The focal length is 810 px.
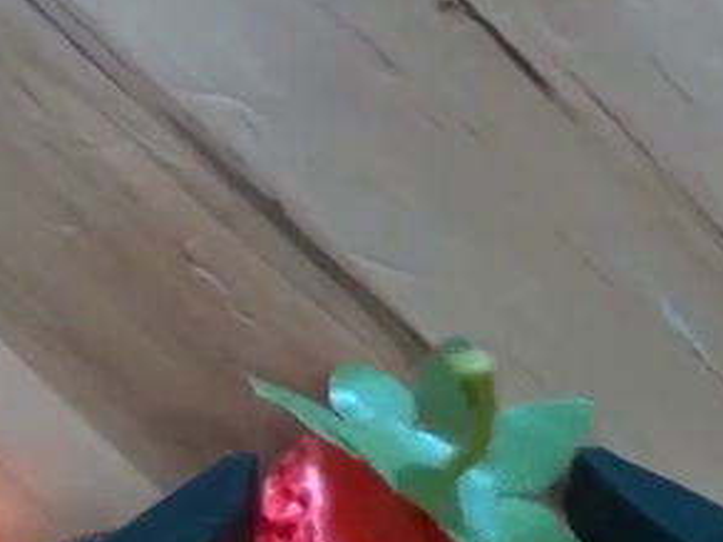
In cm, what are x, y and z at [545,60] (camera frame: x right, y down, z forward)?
(2.0, -2.3, 9.0)

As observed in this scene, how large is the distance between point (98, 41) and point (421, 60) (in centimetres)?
3.7

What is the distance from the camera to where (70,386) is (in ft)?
0.35

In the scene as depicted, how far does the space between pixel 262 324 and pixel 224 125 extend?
0.02m

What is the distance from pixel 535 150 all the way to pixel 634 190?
0.01 metres

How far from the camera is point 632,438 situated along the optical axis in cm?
9.8

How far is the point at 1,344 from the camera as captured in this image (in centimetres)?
10.6

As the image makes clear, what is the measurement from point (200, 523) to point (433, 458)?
0.095 feet

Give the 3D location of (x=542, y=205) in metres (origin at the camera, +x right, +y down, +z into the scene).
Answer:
(0.021, -0.007, 0.093)

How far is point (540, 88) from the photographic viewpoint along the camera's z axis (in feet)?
0.30

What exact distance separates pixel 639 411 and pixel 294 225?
0.05m

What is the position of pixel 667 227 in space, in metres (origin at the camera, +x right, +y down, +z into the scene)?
(0.034, -0.005, 0.092)

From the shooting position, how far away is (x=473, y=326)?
0.10 m

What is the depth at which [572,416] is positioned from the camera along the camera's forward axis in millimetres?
98

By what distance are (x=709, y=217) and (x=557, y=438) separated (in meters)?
0.03

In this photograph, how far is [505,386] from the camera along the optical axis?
99mm

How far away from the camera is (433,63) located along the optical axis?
91 mm

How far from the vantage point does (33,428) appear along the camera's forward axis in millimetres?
108
